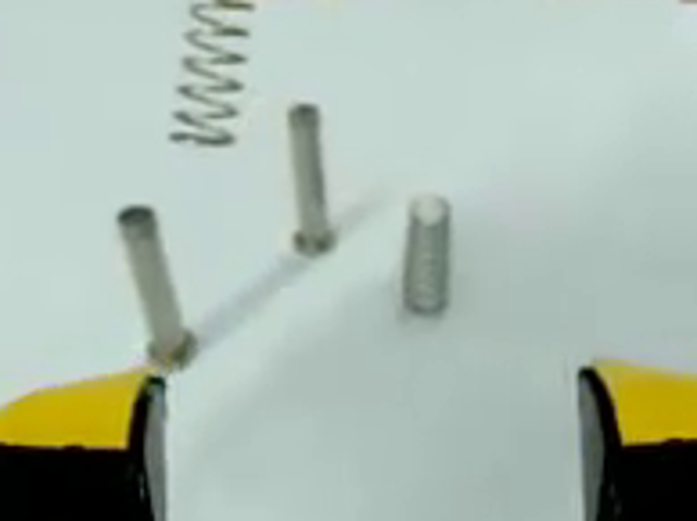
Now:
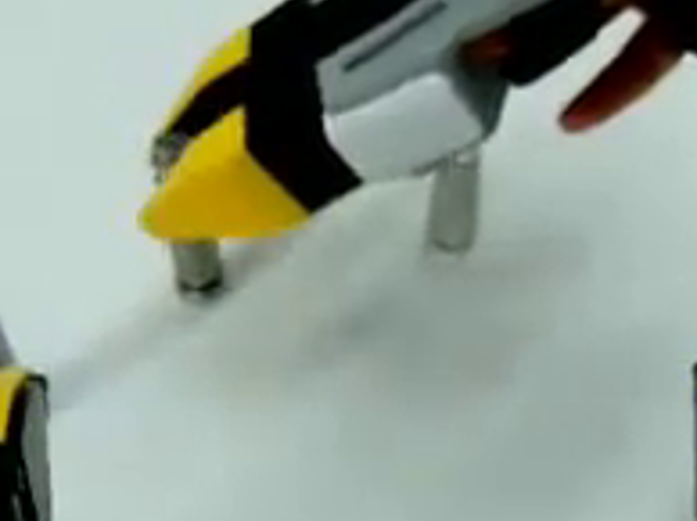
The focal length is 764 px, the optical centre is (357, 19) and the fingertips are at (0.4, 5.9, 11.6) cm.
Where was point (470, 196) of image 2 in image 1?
[441, 259]
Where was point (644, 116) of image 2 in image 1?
[621, 143]
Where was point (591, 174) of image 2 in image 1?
[565, 216]
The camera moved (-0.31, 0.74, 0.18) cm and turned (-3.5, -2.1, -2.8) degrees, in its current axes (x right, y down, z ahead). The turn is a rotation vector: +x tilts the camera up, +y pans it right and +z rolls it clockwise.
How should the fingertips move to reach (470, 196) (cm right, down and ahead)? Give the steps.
In image 1: (441, 259)
Lens distortion: too large to triangulate
Estimated depth ≈ 25.6 cm
Right of the camera ≈ 3.9 cm
Down from the camera ≈ 6.1 cm
Offset = (right, down, depth) − fingertips = (3.9, 6.1, 25.6) − (0.4, 5.9, 11.6) = (3.5, 0.2, 14.0) cm
Between the fingers? no
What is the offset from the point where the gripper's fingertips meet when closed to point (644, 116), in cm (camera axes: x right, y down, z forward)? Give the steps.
In image 1: (621, 143)
Lens distortion: too large to triangulate
Estimated depth ≈ 31.4 cm
Right of the camera ≈ 12.5 cm
Down from the camera ≈ 4.3 cm
Offset = (right, down, depth) − fingertips = (12.5, 4.3, 31.4) − (0.4, 5.9, 11.6) = (12.1, -1.6, 19.8) cm
Between the fingers? no
